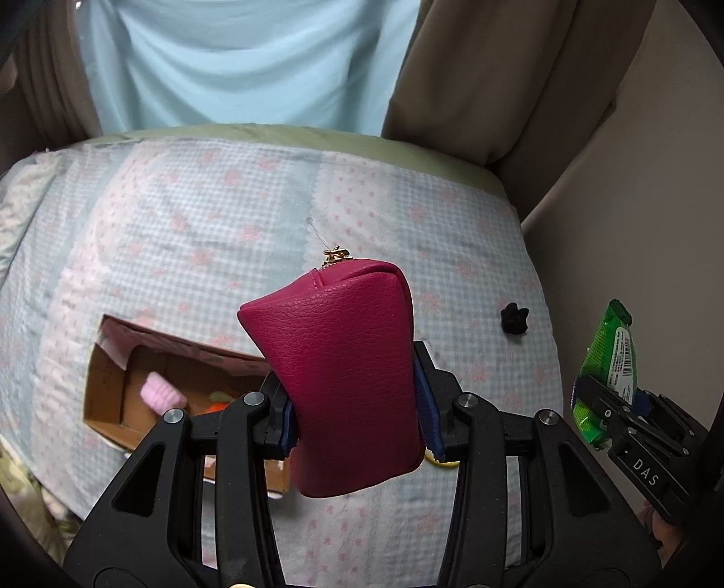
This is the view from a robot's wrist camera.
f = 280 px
Operator: How much farther from the camera is pixel (x=304, y=106) than pixel (x=350, y=496) (mm)? Roughly is fine.
Robot: 517
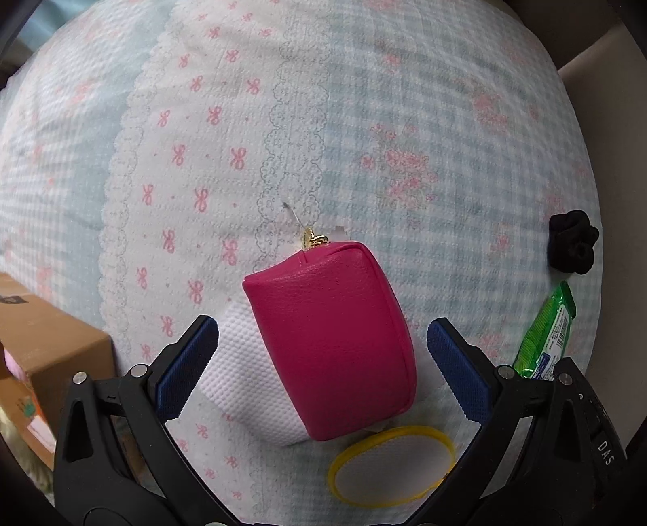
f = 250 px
Operator: How much farther from the camera is pixel (x=451, y=56) than pixel (x=369, y=417) (mm)? Roughly is fine.
Robot: 52
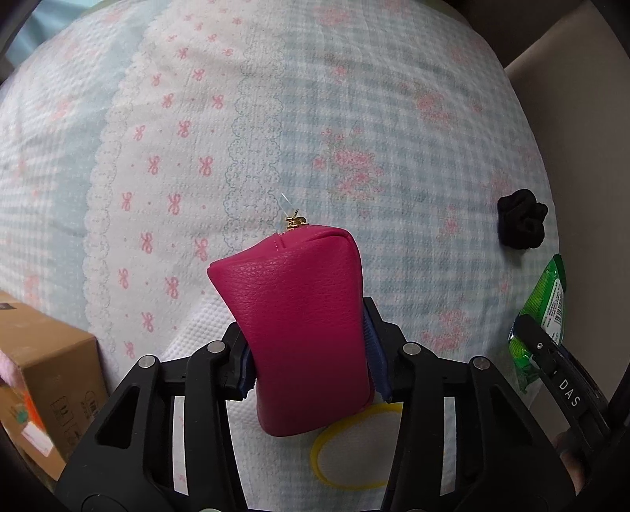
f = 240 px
Operator: How much farther from the camera is pixel (x=384, y=38) than pixel (x=214, y=173) (mm)? Roughly is fine.
Robot: 34
